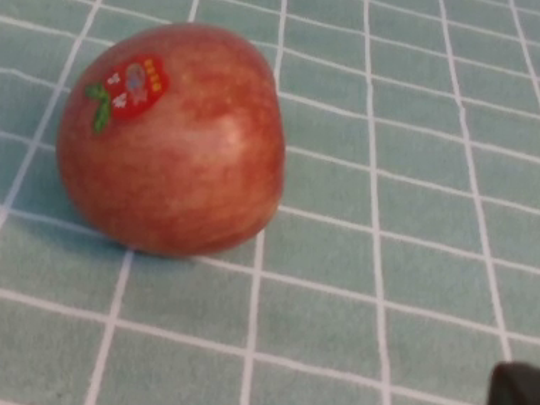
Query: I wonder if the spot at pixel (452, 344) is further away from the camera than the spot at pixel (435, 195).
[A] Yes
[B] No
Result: [B] No
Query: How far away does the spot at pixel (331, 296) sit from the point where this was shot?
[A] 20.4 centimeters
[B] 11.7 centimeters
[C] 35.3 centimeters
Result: [C] 35.3 centimeters
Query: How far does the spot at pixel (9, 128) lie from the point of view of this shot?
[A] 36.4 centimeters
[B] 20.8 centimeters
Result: [A] 36.4 centimeters
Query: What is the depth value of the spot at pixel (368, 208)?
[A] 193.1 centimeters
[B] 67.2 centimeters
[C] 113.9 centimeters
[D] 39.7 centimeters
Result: [D] 39.7 centimeters
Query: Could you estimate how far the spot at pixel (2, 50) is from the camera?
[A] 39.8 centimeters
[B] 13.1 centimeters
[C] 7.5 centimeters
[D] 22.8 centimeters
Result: [A] 39.8 centimeters
